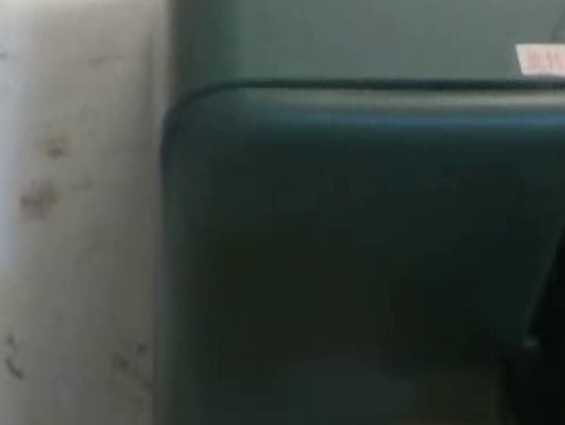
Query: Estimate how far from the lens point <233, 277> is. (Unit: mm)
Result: Roughly 194mm from the viewpoint.
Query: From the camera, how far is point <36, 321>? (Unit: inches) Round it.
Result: 13in or so.
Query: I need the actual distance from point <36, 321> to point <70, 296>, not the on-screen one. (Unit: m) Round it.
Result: Estimated: 0.01m.
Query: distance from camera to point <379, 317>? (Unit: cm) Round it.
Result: Point <379, 317> sits about 20cm away.
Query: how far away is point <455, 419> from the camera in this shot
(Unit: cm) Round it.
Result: I'd estimate 23cm.
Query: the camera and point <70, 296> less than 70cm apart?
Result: Yep.
